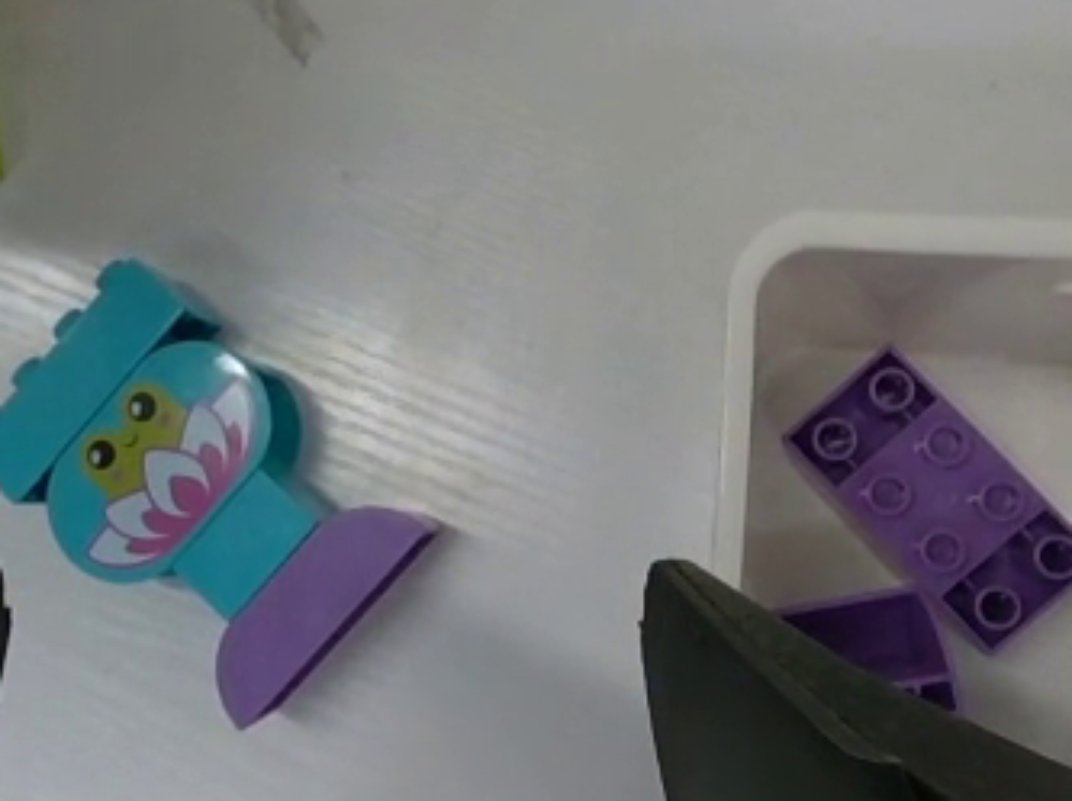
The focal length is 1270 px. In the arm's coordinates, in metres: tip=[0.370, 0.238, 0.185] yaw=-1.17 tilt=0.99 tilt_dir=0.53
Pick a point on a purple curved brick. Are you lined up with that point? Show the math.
Purple curved brick: at (323, 596)
Going straight down, the gripper lands at: (482, 572)
Gap right in the image ≈ -0.031 m
Gap up in the image ≈ -0.005 m
Image right, in the arm's axes = (cos(yaw), sin(yaw)) = (cos(-1.17), sin(-1.17)) = (0.390, -0.921)
Image up, in the arm's axes = (-sin(yaw), cos(yaw)) = (0.921, 0.390)
Move = gap right · image right + gap up · image up = -0.031 · (0.390, -0.921) + (-0.005) · (0.921, 0.390) = (-0.017, 0.027) m
New position = tip + move = (0.370, 0.238) + (-0.017, 0.027) = (0.353, 0.265) m
Distance to move = √((-0.017)² + 0.027²) = 0.032 m
Lined up (within 0.02 m)? 0.032 ≥ 0.02, so no
